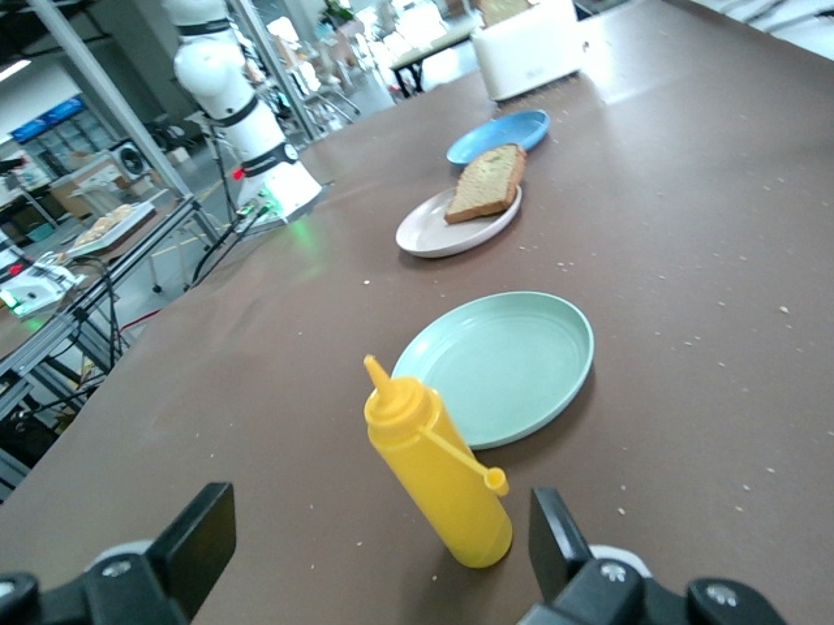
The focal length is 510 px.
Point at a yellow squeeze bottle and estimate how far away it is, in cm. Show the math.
Position in the image: (412, 432)
Edge pixels: (401, 481), (461, 438)
Size in the image = sqrt((461 - 401)**2 + (481 - 438)**2) = 74 px
Real size ~ 4.3 cm
Distance = focal length * real size / size in the image = 510 * 4.3 / 74 = 29.6 cm
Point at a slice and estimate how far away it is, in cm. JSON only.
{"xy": [488, 185], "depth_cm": 75.4}
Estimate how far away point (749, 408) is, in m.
0.355
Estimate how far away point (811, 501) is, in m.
0.295
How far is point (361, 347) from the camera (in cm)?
62.4
